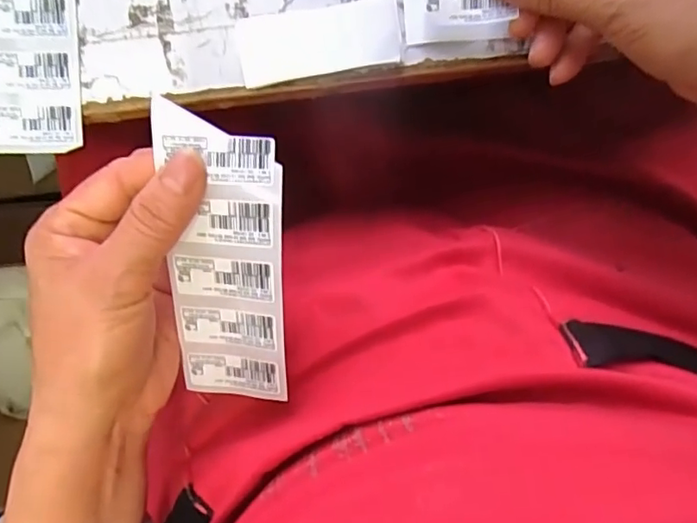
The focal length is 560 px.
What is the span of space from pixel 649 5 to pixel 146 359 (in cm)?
24.6

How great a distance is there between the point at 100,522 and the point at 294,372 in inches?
4.24

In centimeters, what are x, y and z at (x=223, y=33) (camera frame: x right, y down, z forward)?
(-6.3, -11.5, 28.3)

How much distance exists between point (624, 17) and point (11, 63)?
0.281 metres

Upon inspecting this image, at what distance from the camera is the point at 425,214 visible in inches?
14.71

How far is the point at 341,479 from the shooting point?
23.5 cm

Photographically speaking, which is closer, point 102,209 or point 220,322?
point 102,209

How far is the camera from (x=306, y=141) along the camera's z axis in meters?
0.425

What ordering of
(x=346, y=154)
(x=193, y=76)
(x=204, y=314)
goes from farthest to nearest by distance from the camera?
(x=346, y=154) → (x=193, y=76) → (x=204, y=314)

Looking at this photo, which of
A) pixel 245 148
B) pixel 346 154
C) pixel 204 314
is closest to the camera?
pixel 245 148

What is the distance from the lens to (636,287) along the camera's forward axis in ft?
0.980

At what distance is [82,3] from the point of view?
278 millimetres

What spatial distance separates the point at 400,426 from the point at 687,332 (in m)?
0.168

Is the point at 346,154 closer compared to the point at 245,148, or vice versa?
the point at 245,148

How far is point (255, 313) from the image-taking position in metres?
0.247

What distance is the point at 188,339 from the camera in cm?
25.9

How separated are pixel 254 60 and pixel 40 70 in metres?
0.106

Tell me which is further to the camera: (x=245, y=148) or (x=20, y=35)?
(x=20, y=35)

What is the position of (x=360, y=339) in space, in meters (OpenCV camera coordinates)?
(0.006, 0.041, 0.291)

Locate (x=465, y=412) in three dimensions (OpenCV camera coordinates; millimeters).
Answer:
(48, 62, 229)

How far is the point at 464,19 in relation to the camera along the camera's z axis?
275 millimetres

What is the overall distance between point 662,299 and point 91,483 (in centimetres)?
29.0

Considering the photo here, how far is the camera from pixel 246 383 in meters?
0.266
